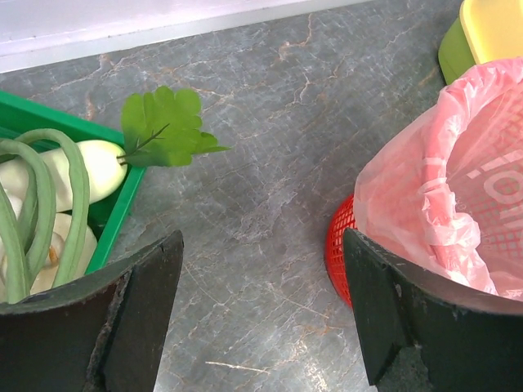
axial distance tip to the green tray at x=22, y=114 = 0.161 metres
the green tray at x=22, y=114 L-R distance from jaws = 0.217 metres to the left
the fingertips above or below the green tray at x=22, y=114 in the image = below
